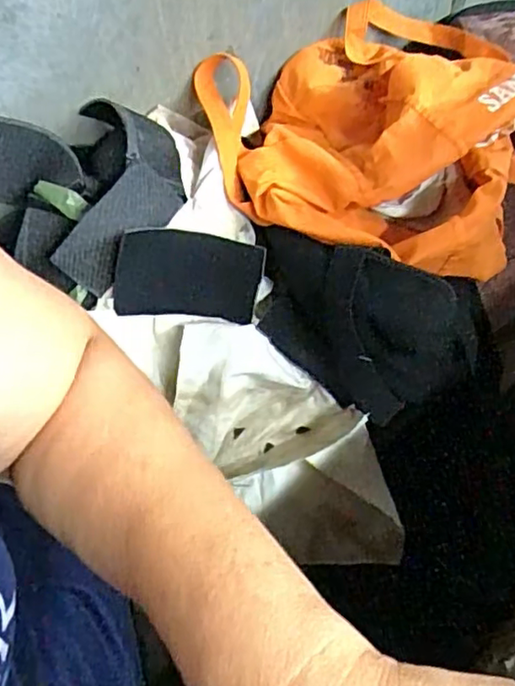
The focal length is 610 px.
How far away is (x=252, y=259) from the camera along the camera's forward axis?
1.585 feet

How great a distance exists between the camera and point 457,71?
53.7 cm

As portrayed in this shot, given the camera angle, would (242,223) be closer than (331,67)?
Yes

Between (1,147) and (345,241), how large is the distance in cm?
28.5

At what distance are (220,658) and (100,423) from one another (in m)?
0.113

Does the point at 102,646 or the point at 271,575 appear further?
the point at 102,646

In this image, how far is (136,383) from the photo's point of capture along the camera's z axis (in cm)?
29.9

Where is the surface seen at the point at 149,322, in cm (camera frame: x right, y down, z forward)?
(-8.6, -1.7, 49.1)

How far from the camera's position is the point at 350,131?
606 mm

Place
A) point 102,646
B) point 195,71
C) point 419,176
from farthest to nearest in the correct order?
point 195,71
point 419,176
point 102,646

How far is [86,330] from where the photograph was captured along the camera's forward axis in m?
0.309

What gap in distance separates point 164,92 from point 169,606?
1.508 feet

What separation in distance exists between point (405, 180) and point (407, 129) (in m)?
0.048

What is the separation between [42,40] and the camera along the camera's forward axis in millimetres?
445

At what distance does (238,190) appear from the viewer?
20.45 inches

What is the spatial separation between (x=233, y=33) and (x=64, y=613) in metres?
0.477

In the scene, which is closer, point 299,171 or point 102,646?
point 102,646

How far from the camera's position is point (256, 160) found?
0.527 metres

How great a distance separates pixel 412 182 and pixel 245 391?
0.224 m

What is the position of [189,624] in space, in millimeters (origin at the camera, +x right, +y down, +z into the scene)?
(-22, 92, 212)

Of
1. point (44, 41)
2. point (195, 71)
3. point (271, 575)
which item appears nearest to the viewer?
point (271, 575)

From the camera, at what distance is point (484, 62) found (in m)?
0.548

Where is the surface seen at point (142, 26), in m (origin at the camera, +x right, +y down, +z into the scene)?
(-0.094, -0.259, 0.481)
